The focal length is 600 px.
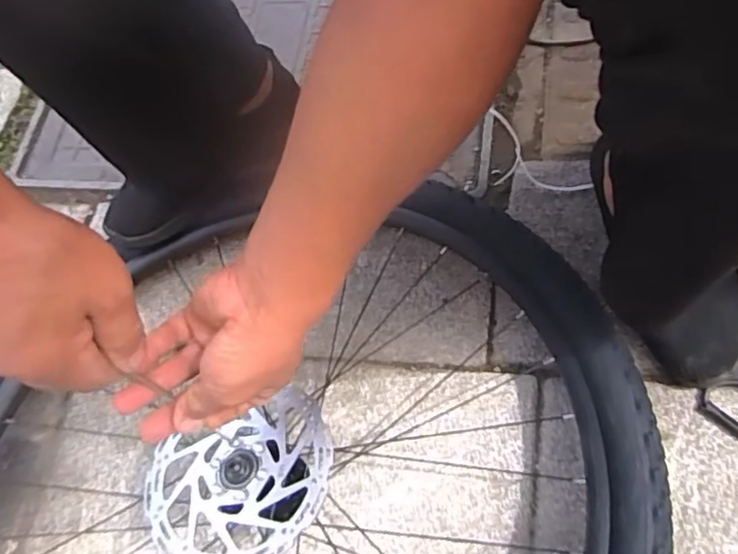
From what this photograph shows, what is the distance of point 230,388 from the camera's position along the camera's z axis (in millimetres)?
417

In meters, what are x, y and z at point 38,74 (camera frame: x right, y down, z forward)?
(-0.248, -0.155, 0.505)

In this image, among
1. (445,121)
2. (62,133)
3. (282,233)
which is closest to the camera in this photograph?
(445,121)

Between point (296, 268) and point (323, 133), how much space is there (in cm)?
8.8

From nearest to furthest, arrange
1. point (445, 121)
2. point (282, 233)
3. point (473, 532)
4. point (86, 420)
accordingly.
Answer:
point (445, 121)
point (282, 233)
point (473, 532)
point (86, 420)

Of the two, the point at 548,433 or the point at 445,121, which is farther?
the point at 548,433

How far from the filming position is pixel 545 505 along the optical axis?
0.522 metres

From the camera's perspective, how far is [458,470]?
555 millimetres

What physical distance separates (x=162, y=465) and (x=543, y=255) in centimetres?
38.2

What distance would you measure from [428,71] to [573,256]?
0.391 m

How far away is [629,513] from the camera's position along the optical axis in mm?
426

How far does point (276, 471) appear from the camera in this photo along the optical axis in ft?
1.653

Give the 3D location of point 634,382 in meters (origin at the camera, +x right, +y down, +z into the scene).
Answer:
(0.220, 0.087, 0.468)

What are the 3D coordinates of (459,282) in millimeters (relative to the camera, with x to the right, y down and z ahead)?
(98, 6, 626)

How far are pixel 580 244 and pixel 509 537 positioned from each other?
0.296 meters

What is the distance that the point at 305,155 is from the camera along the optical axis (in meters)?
0.338

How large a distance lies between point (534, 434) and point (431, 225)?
9.13 inches

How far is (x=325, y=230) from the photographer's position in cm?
34.7

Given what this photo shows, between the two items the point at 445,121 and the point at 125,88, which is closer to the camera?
the point at 445,121

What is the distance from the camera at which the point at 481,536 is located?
1.735ft

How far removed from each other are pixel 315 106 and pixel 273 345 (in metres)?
0.162

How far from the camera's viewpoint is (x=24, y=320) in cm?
34.4

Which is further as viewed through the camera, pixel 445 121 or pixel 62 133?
pixel 62 133
